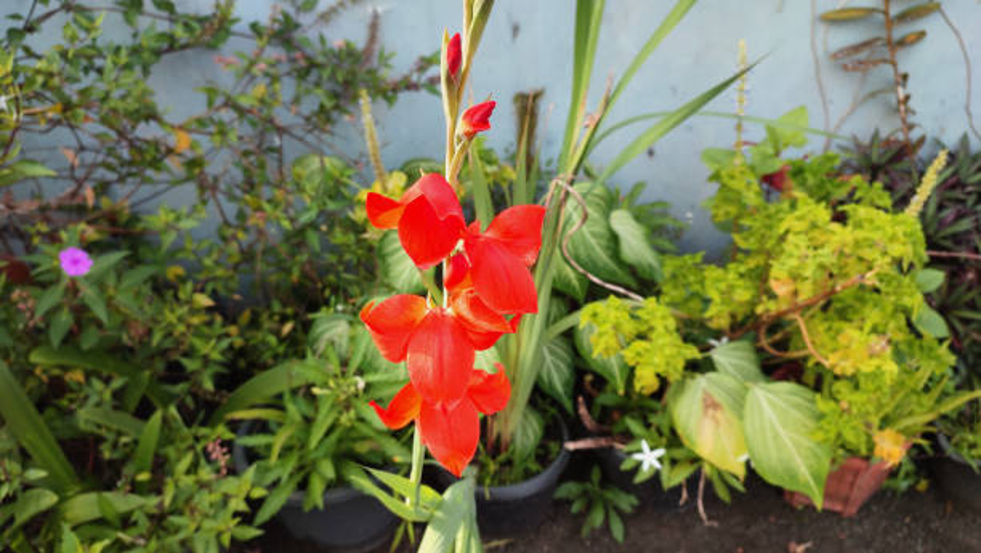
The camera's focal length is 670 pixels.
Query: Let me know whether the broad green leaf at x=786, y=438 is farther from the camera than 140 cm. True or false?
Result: false
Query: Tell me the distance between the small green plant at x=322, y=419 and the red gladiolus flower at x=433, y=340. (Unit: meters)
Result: Just about 0.599 m.
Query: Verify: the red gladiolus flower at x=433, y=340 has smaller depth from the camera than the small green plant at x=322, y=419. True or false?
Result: true
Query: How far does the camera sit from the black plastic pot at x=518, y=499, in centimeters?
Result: The camera is 116.2 cm from the black plastic pot at x=518, y=499.
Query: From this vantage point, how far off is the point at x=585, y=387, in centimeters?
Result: Depth: 139.2 cm.
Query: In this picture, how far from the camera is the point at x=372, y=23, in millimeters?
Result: The depth is 1307 mm.
